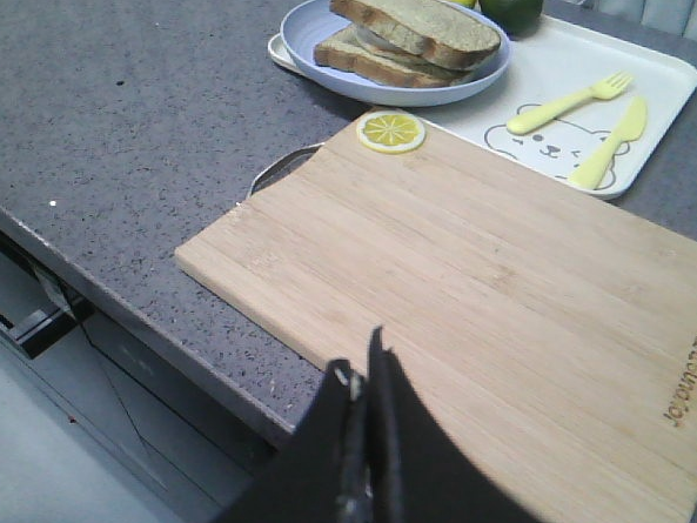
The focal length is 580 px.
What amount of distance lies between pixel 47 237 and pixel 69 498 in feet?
2.982

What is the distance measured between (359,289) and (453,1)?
0.409 meters

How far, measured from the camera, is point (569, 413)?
31.7cm

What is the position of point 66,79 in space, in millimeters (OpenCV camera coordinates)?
(-272, -176, 560)

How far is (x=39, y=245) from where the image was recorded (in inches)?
16.78

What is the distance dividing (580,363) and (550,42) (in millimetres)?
423

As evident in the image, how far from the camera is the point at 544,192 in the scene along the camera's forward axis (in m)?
0.440

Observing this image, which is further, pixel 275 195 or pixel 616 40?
pixel 616 40

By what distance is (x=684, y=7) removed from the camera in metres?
0.640

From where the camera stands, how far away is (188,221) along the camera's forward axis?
0.433 meters

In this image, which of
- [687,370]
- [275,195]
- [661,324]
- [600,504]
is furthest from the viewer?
[275,195]

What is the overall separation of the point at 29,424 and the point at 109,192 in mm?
992

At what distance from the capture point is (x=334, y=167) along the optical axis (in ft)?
1.490

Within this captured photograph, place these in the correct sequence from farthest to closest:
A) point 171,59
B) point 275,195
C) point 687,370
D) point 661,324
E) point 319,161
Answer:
point 171,59 > point 319,161 > point 275,195 > point 661,324 > point 687,370

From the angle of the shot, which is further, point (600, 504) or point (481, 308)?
point (481, 308)

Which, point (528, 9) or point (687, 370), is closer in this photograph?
point (687, 370)

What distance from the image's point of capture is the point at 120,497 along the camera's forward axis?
113.3cm

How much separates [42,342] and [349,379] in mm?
623

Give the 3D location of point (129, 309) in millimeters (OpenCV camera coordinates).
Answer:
(-142, 31, 380)

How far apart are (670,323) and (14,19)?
701 mm

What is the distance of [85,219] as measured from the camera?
0.433m

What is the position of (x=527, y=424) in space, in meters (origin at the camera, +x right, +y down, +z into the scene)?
(0.095, 0.087, 0.312)

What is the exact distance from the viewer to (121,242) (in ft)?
1.368
